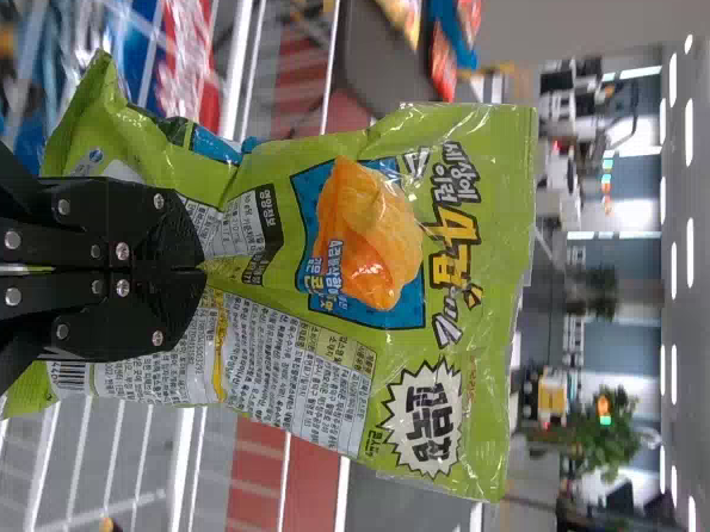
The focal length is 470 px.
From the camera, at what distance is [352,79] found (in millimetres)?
975

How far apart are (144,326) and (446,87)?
139.6 cm

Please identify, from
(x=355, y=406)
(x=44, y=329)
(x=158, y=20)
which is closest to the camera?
(x=44, y=329)

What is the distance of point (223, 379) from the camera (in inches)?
6.93

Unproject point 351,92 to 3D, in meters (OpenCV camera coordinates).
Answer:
(-0.007, -0.372, 1.005)

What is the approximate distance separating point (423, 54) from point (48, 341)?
4.257ft

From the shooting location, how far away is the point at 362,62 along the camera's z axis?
997 millimetres

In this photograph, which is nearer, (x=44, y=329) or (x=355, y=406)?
(x=44, y=329)

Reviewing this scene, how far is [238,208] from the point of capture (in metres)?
0.178

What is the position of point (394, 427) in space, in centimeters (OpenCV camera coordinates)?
(1.4, 5.6, 16.3)

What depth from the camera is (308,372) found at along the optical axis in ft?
0.537

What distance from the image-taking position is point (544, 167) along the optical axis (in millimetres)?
6971

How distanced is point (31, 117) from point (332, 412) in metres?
0.316

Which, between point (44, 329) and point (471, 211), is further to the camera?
point (471, 211)

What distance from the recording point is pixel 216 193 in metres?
0.183

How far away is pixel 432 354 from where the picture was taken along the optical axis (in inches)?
6.44

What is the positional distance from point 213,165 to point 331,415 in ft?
0.347

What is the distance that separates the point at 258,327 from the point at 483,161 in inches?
4.05

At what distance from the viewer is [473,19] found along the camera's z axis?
4.290 feet

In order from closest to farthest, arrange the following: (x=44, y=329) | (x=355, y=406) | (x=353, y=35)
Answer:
(x=44, y=329) → (x=355, y=406) → (x=353, y=35)

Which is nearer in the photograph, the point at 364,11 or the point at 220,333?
the point at 220,333

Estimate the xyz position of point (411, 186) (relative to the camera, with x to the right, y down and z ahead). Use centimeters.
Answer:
(2.0, -2.8, 16.8)

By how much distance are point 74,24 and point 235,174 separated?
0.804 ft
